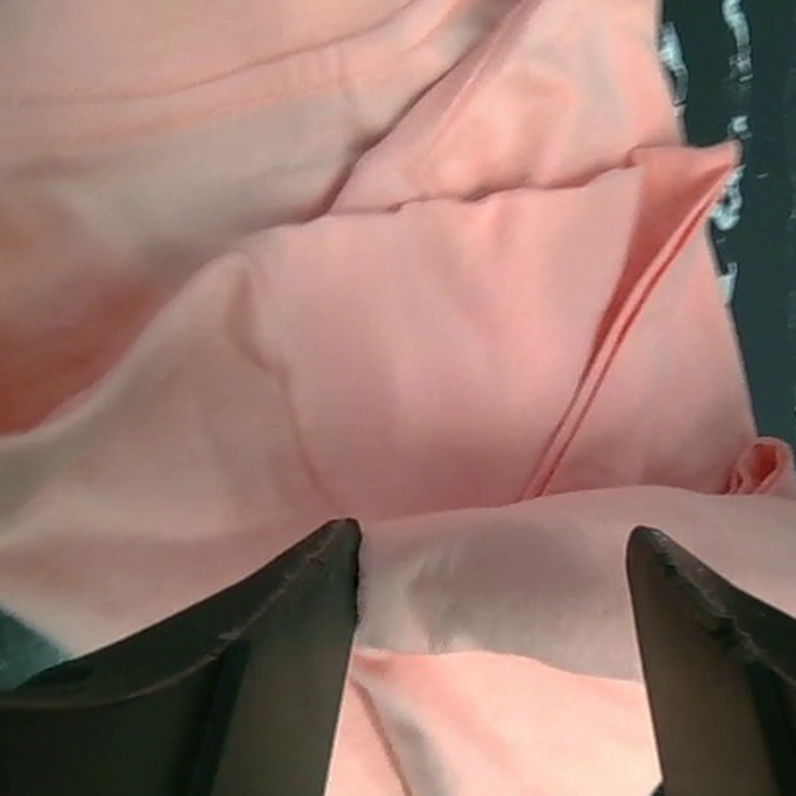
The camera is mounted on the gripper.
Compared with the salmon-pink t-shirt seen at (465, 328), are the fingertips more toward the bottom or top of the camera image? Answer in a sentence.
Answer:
The fingertips are nearer the bottom of the camera image than the salmon-pink t-shirt seen at (465, 328).
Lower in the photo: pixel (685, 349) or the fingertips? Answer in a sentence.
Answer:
In the photo, the fingertips appear lower than pixel (685, 349).
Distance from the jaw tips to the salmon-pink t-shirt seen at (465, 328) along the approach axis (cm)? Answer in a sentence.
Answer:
The forward offset of the salmon-pink t-shirt seen at (465, 328) from the gripper's fingertips along the gripper's axis is 7 cm.
